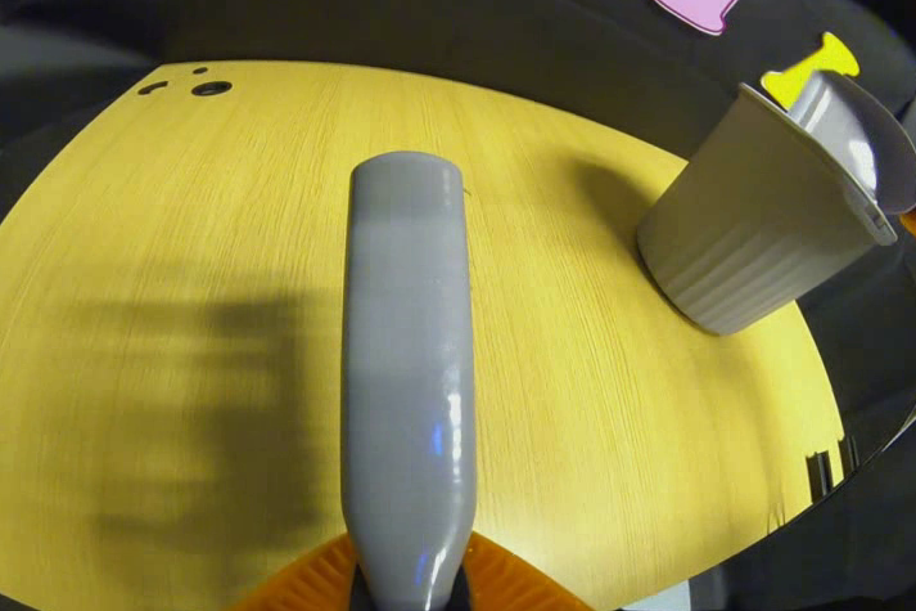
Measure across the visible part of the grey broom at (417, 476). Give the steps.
Real size ≈ 3.5 cm
Edge pixels: (343, 476), (475, 476)
Size in the image = 475 − 343 = 132 px
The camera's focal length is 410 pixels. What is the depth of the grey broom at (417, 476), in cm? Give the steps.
Distance = focal length × real size / size in the image = 410 × 3.5 / 132 = 10.9 cm
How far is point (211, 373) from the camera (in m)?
0.235
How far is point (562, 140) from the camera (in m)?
0.496
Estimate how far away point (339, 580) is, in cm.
10.0
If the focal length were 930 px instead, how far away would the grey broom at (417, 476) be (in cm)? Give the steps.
Distance = focal length × real size / size in the image = 930 × 3.5 / 132 = 24.7 cm
